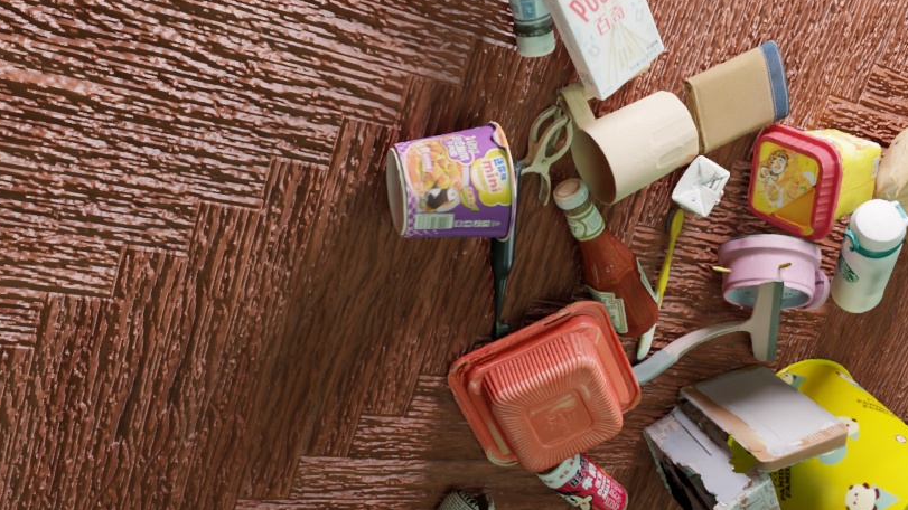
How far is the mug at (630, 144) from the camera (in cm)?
102.7
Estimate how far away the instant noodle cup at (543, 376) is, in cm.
109.0
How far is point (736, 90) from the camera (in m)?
1.091
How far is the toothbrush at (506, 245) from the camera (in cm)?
102.5
